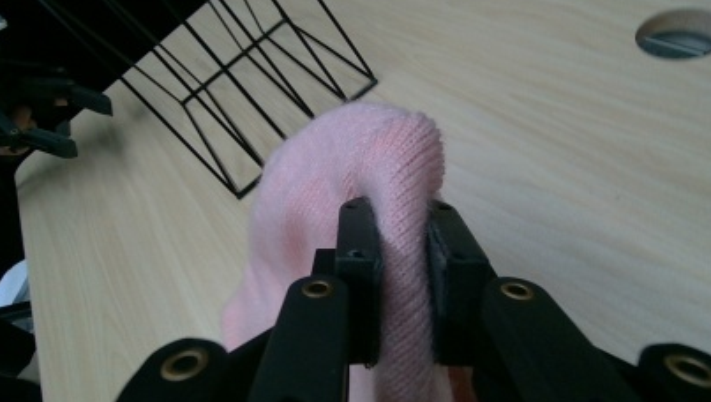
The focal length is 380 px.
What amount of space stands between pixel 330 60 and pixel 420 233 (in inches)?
13.16

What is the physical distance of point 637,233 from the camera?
0.207 meters

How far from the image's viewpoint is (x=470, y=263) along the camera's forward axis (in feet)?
0.238

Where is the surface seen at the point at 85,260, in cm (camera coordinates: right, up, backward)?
(-26.5, -5.8, -37.4)

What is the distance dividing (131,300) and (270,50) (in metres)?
0.295

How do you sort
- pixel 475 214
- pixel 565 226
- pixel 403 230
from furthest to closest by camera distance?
pixel 475 214 > pixel 565 226 > pixel 403 230

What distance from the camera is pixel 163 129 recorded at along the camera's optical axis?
0.435 meters

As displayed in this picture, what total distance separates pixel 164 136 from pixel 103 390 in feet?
0.839

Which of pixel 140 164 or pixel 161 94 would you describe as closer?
pixel 140 164

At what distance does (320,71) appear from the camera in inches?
15.04

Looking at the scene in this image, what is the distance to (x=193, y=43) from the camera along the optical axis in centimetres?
51.1

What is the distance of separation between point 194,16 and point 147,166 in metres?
0.275

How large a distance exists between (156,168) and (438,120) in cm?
29.5

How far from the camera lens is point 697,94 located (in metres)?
0.232

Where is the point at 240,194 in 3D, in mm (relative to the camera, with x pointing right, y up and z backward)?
(-99, 5, -332)

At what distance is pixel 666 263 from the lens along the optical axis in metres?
0.196

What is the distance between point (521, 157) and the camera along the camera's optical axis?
0.836 ft

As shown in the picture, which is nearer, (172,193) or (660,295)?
(660,295)

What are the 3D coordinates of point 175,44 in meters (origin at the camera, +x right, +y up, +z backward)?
(-0.251, 0.218, -0.532)

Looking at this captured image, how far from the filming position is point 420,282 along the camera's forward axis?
8.2 centimetres

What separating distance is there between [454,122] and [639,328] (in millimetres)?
172

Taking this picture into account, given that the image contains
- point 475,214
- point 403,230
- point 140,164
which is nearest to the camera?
point 403,230
